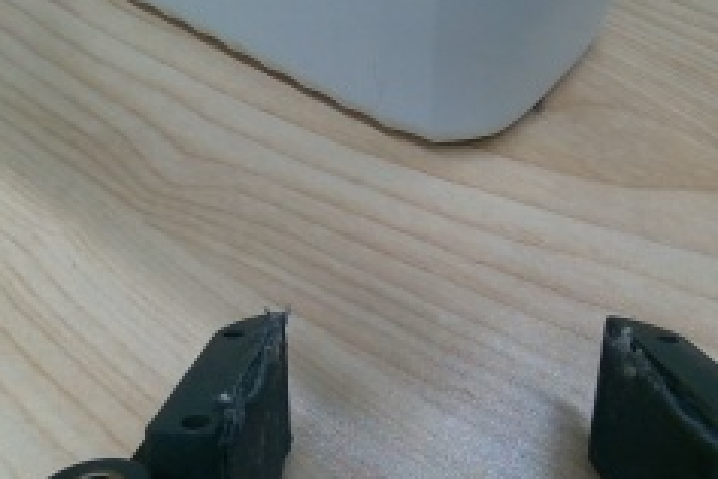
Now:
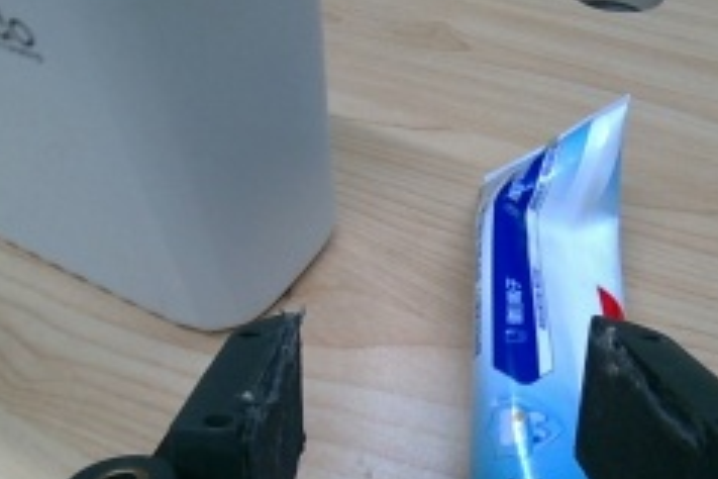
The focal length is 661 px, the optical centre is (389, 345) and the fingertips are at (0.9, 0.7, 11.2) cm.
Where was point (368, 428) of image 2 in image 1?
[679, 302]
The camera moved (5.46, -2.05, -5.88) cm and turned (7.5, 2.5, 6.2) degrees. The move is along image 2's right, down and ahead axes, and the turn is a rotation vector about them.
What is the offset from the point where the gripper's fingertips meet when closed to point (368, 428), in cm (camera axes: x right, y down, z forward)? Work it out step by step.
In image 1: (679, 302)
Lens distortion: small
With the camera's turn undone = (679, 302) rotated by (-7.5, -2.5, -6.2) degrees = (643, 360)
Disparity in x = 643 - 368 = 275 px
Pixels from centre = 643 - 389 = 254 px
Depth = (focal length * move right - pixels from centre * move ahead) / disparity = (661 * 5.46 - 254 * (-5.88)) / 275 = (3609.06 - (-1493.52)) / 275 = 5102.58 / 275 = 18.6 cm
Right of the camera = (x - centre x) * depth / focal length = (368 - 389) * 18.6 / 661 = -0.6 cm
Down from the camera = (y - centre y) * depth / focal length = (428 - 345) * 18.6 / 661 = 2.3 cm
From the fingertips = (right, down, depth) - fingertips = (-0.6, 2.3, 18.6) - (0.9, 0.7, 11.2) = (-1.5, 1.6, 7.4) cm
Between the fingers? no
